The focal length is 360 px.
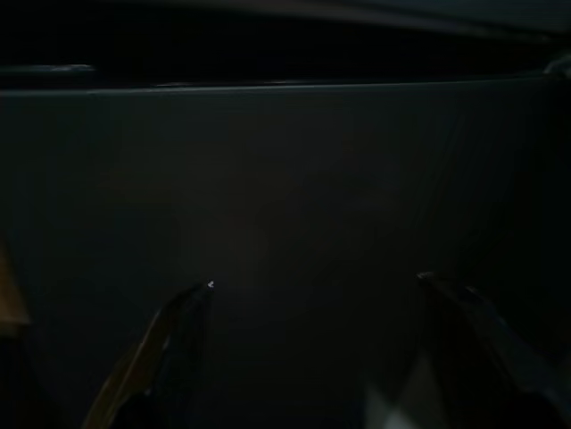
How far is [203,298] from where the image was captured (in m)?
0.10

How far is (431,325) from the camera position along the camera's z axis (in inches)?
3.75

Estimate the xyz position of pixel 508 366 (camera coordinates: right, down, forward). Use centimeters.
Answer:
(4.1, 2.9, 6.6)

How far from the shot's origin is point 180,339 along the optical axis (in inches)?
3.21

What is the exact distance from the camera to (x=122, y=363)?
0.07 metres

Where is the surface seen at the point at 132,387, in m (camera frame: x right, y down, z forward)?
(-0.029, 0.034, 0.068)

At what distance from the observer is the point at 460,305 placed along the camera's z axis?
0.09m

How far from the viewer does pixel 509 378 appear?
0.214 feet

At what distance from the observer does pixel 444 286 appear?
0.09 m

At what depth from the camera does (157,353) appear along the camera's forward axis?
0.07m

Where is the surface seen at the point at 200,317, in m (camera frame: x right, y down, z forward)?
(-0.024, 0.029, 0.098)

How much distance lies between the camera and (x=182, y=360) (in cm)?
8.2
